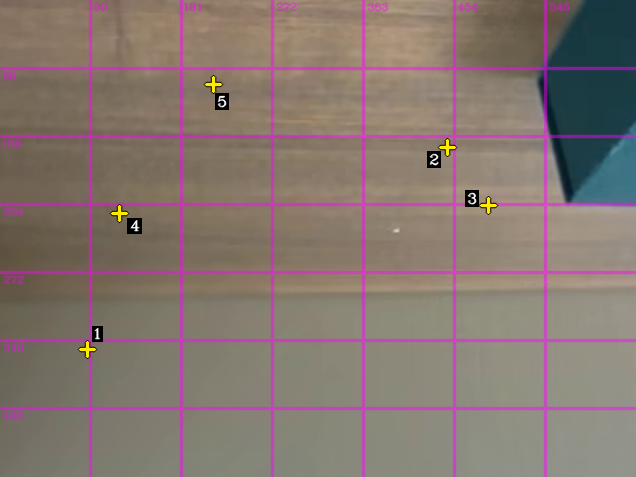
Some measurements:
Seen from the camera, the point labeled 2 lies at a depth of forty-five centimetres.
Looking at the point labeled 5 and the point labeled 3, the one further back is the point labeled 3.
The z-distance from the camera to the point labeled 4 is fifty centimetres.
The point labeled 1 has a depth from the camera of sixty centimetres.
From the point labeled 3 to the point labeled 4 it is twenty-seven centimetres.
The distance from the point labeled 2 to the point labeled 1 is thirty-six centimetres.
